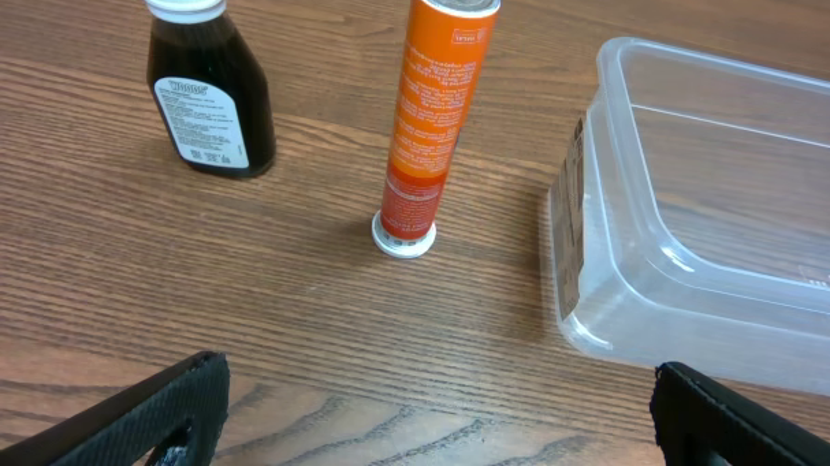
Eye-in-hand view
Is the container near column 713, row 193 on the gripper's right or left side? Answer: right
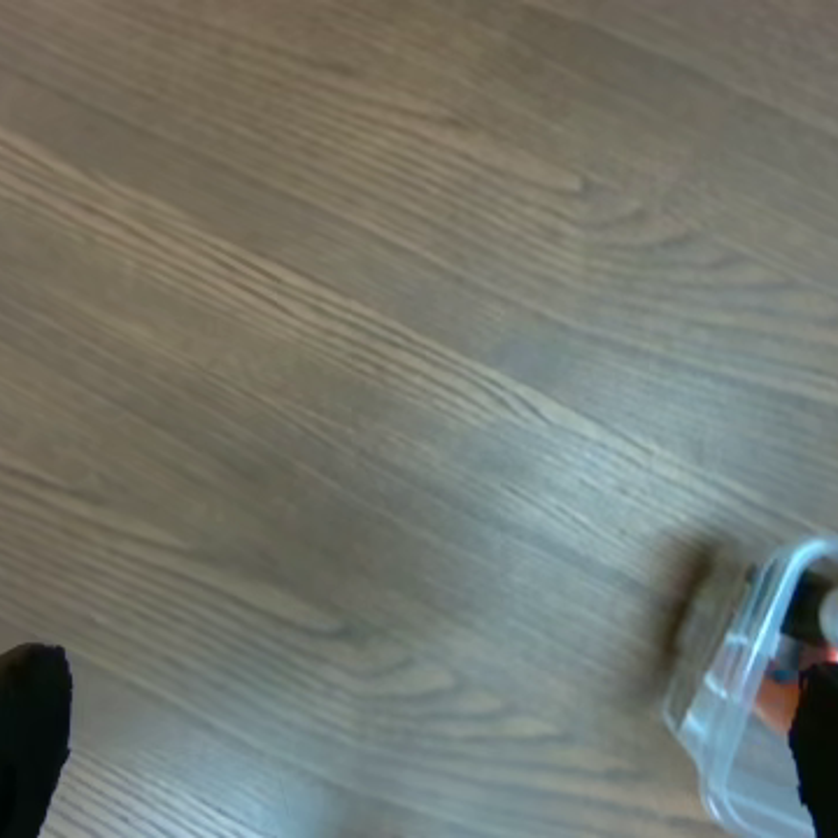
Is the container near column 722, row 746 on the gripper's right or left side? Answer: right
